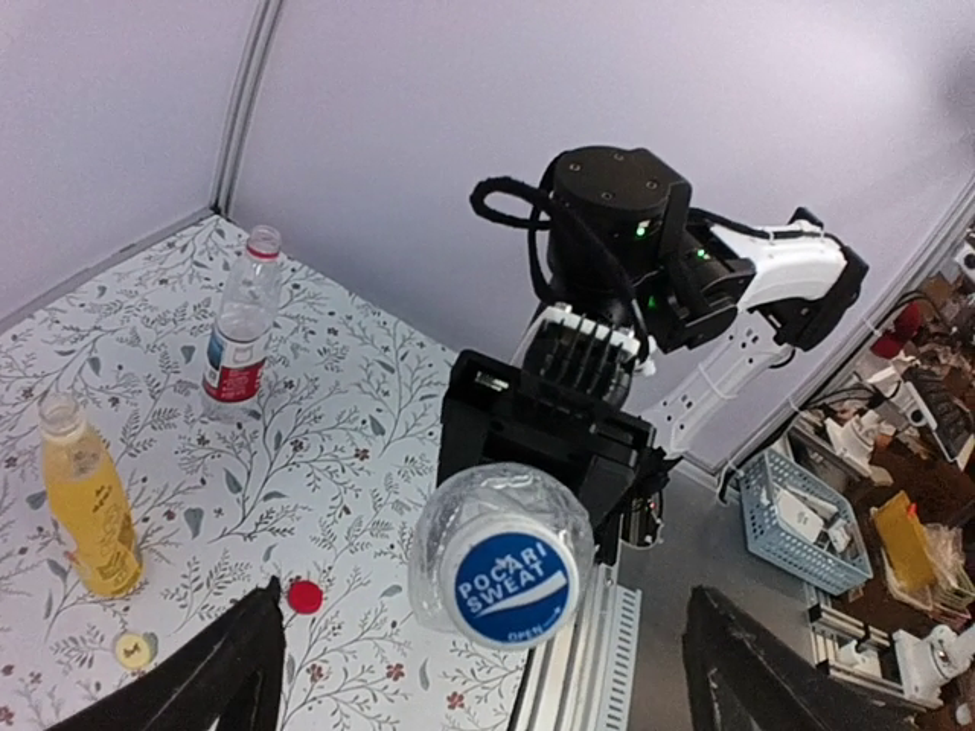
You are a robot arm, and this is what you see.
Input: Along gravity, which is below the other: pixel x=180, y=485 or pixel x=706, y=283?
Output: pixel x=180, y=485
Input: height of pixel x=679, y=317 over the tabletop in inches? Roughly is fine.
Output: 14
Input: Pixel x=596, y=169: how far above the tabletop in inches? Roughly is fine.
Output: 17
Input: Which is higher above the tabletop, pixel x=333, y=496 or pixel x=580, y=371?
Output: pixel x=580, y=371
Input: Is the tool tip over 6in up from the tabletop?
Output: Yes
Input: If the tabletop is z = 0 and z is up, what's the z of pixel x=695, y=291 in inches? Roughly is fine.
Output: 15
